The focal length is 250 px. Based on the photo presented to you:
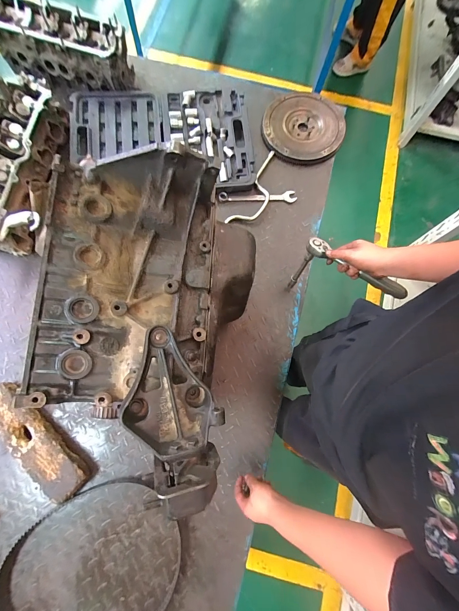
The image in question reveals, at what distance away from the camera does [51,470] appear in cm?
55.2

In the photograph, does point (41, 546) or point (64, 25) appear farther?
point (64, 25)

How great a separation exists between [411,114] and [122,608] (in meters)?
2.639

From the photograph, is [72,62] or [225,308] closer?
[225,308]

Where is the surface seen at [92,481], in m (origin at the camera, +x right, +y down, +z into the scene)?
(-0.337, 0.439, 0.581)

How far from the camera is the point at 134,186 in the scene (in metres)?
0.494

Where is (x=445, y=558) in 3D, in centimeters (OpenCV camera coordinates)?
(17.4, 20.5, 18.5)

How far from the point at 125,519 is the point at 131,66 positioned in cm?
137.3

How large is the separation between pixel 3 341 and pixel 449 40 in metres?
3.083

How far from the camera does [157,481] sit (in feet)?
0.989

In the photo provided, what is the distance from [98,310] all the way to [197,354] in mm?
187

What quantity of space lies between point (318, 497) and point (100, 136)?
1.726 metres

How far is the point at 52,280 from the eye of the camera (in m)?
0.423

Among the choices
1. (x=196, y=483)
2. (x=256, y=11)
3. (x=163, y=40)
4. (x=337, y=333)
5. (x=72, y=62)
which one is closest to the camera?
(x=196, y=483)

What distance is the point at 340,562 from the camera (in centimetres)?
31.5

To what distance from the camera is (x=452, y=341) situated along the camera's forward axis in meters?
0.229

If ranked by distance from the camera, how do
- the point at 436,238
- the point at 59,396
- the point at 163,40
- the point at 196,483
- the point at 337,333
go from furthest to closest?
the point at 163,40
the point at 436,238
the point at 337,333
the point at 59,396
the point at 196,483

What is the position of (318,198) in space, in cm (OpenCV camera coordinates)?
(28.6, -33.4, 83.9)

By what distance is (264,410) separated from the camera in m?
0.648

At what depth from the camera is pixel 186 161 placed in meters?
0.429

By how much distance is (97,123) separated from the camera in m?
0.852

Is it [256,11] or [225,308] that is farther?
[256,11]

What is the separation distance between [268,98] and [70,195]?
0.836 m
